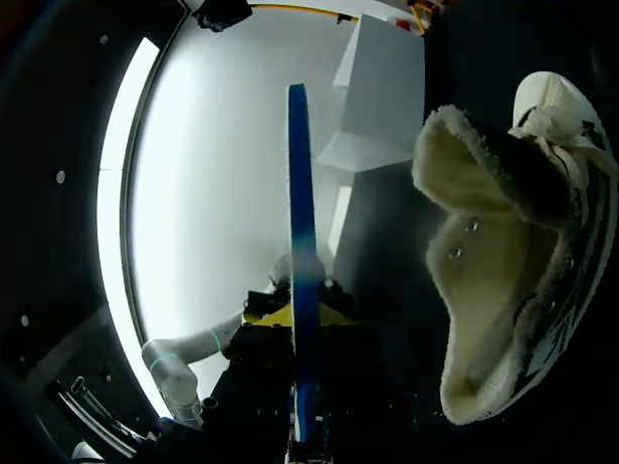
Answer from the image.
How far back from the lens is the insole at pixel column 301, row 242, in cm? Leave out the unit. 7.6
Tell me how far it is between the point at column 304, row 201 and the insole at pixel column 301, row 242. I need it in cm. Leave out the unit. 1.5
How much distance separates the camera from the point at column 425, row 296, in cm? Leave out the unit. 23.4
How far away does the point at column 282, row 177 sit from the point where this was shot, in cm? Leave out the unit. 152.5
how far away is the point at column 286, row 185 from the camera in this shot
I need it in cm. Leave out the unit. 154.1
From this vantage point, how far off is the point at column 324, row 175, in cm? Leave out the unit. 154.5
